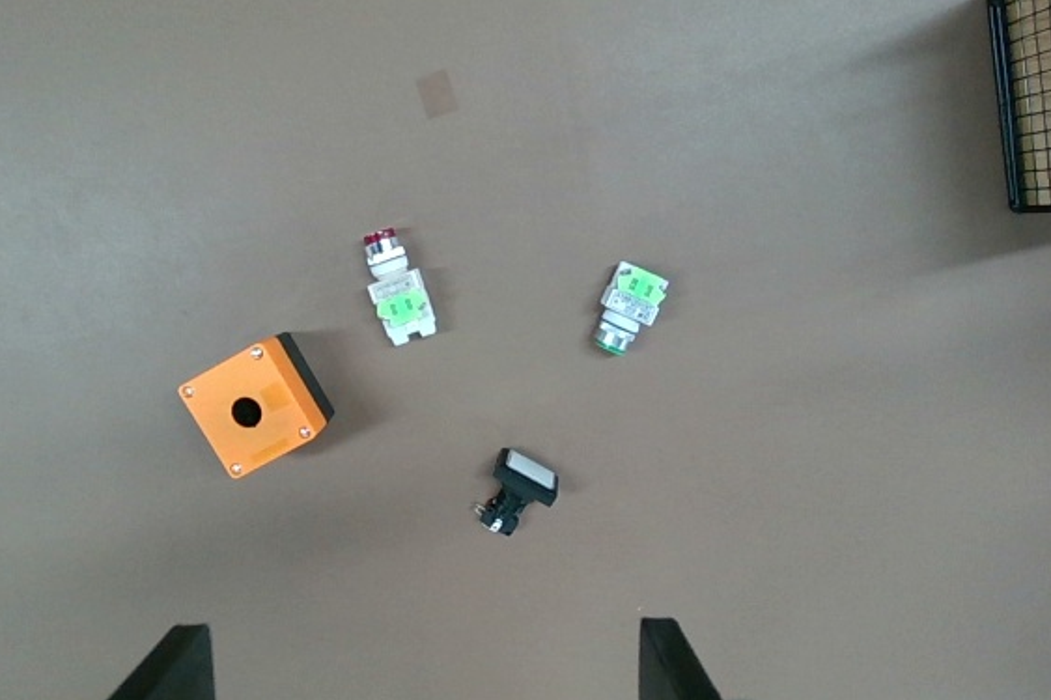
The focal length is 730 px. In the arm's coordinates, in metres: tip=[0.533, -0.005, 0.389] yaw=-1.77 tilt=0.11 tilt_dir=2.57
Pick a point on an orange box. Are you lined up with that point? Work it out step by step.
Orange box: pixel (260, 404)
Where the gripper would land: (484, 345)
Gap right in the picture ≈ -0.154 m
Gap up in the picture ≈ -0.029 m
Picture right, in the arm's axes = (cos(yaw), sin(yaw)) = (cos(-1.77), sin(-1.77)) = (-0.198, -0.980)
Picture up, in the arm's axes = (-sin(yaw), cos(yaw)) = (0.980, -0.198)
Move = gap right × picture right + gap up × picture up = -0.154 × (-0.198, -0.980) + (-0.029) × (0.980, -0.198) = (0.002, 0.157) m
New position = tip + move = (0.533, -0.005) + (0.002, 0.157) = (0.535, 0.152) m
Distance to move = √(0.002² + 0.157²) = 0.157 m
Lined up (within 0.02 m)? 0.157 ≥ 0.02, so no
